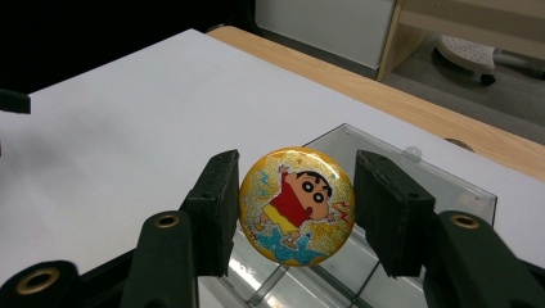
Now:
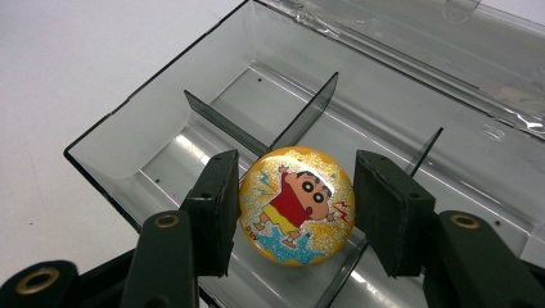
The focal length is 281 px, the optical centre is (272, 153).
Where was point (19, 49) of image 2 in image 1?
[132, 167]
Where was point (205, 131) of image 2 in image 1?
hidden
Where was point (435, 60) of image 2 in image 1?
hidden
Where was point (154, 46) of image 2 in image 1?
hidden
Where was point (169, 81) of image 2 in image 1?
hidden
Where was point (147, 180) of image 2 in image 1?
hidden
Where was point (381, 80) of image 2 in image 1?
hidden
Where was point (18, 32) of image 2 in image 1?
[131, 155]
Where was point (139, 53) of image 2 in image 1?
hidden
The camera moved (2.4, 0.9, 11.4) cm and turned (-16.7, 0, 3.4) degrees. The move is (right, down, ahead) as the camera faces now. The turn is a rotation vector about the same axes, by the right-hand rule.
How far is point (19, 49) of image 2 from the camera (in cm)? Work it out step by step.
Same point in image 1: (132, 167)
Lens distortion: small
Corrected for the turn = (132, 167) rotated by (16.7, 0, -3.4) degrees = (127, 92)
Shift in x = 127 - 19 = 108 px
Pixels from centre = 127 - 272 = -145 px
Depth = (focal length × move right - pixels from centre × move ahead) / shift = (281 × 2.4 - (-145) × 11.4) / 108 = (674.4 - (-1653)) / 108 = 2327.4 / 108 = 21.6 cm
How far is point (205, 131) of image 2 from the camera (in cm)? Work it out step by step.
Same point in image 1: hidden, so can't triangulate
Depth ≈ 16.6 cm
